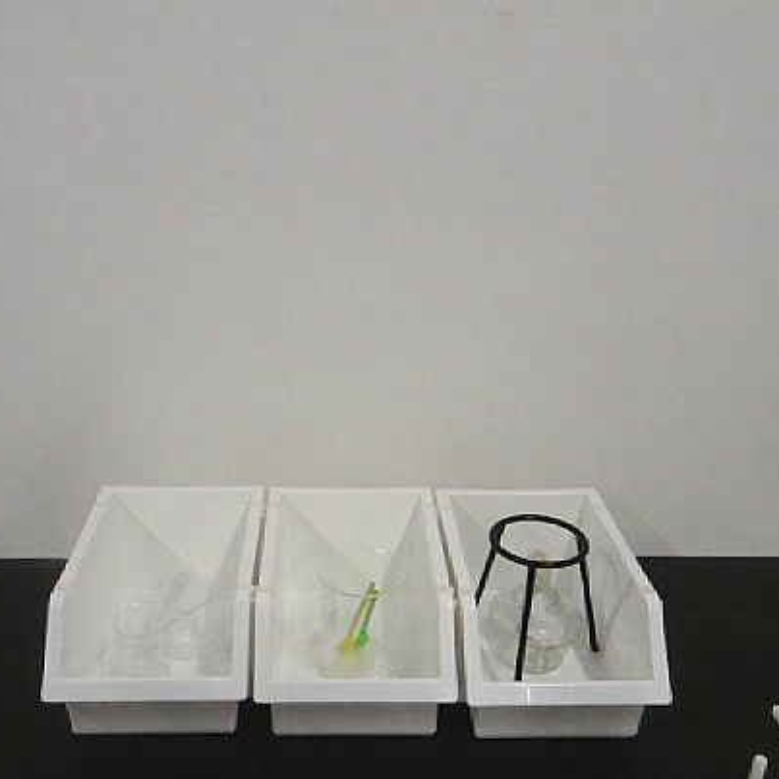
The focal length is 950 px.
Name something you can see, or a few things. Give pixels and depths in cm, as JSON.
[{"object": "round glass flask", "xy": [548, 648], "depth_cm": 83.7}, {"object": "black metal tripod stand", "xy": [495, 538], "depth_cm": 89.7}, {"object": "glass beaker with droppers", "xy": [356, 592], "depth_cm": 92.2}, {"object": "clear glassware in left bin", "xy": [151, 634], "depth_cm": 85.7}]
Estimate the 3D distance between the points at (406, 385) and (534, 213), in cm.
19.8
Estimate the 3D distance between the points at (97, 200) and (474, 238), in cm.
34.2
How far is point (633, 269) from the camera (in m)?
0.882
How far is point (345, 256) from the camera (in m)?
0.876
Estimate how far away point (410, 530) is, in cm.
90.8
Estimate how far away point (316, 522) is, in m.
0.906
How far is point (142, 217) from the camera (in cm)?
85.5
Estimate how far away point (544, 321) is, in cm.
89.7
